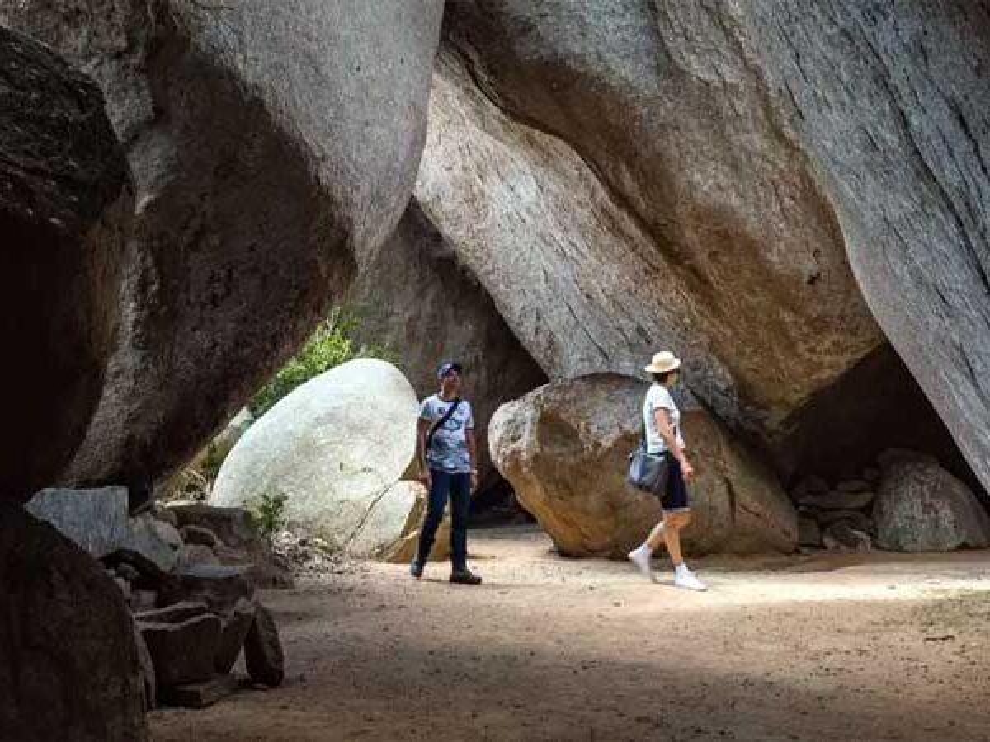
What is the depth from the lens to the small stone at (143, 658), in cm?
437.9
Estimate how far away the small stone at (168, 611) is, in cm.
468.8
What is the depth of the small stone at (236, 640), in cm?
483.2
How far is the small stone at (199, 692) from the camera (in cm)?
446.5
